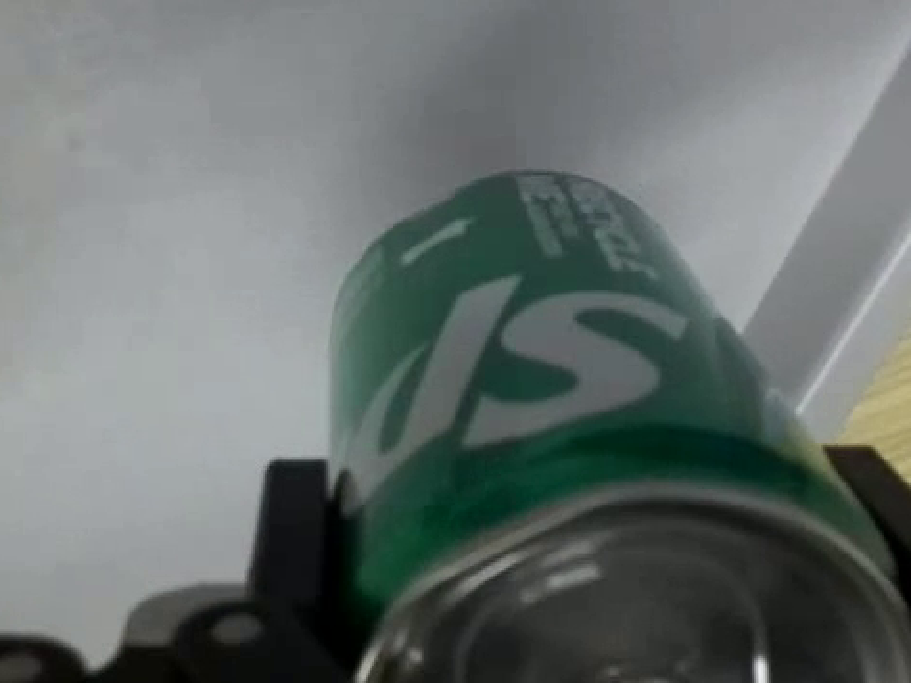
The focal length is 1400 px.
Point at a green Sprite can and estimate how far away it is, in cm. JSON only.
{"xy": [620, 595], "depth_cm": 13.2}
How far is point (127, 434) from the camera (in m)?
0.283
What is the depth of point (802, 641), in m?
0.132
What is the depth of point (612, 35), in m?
0.244
